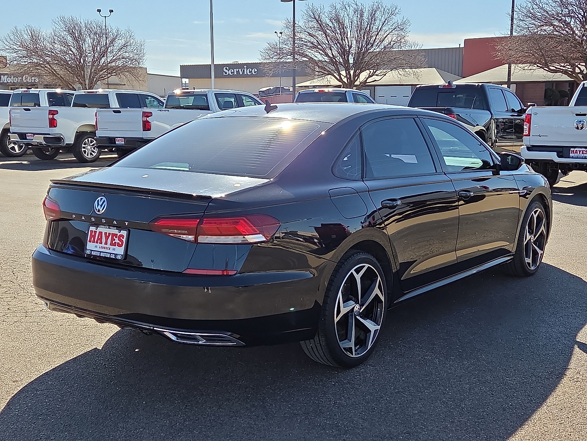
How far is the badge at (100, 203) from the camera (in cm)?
377.8
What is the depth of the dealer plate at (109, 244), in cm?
382.4
